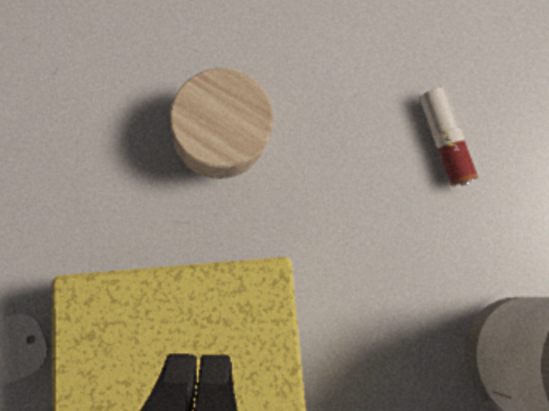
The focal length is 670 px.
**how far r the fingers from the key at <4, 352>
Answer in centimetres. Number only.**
19.2

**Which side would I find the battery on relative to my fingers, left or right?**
right

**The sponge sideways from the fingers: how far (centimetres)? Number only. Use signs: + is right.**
-2.6

